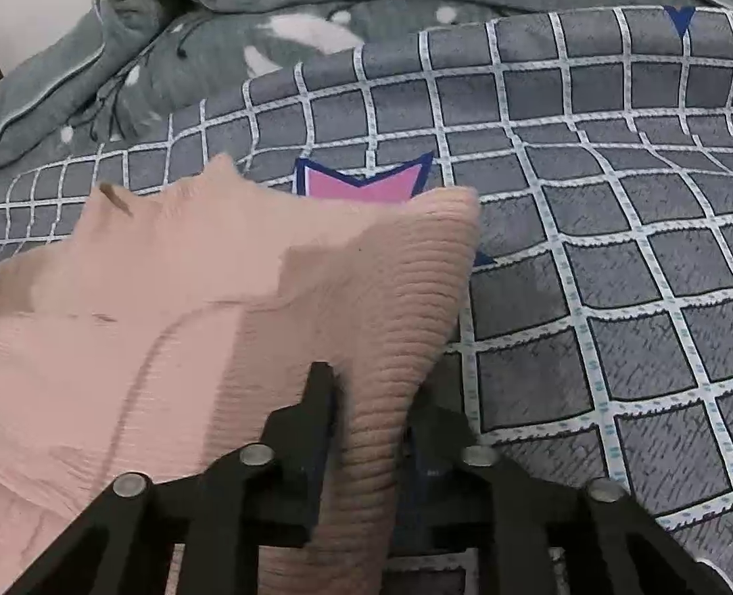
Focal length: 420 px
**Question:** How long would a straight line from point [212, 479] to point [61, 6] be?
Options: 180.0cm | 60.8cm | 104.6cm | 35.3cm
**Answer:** 104.6cm

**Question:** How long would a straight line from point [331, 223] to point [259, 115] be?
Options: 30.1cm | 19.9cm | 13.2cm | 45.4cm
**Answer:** 13.2cm

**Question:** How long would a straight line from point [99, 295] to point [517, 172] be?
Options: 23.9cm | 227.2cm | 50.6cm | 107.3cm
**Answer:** 23.9cm

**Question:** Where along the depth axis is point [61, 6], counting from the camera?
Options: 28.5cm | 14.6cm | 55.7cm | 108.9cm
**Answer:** 55.7cm

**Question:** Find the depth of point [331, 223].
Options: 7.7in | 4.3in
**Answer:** 7.7in

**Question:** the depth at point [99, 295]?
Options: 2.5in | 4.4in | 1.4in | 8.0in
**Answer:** 8.0in

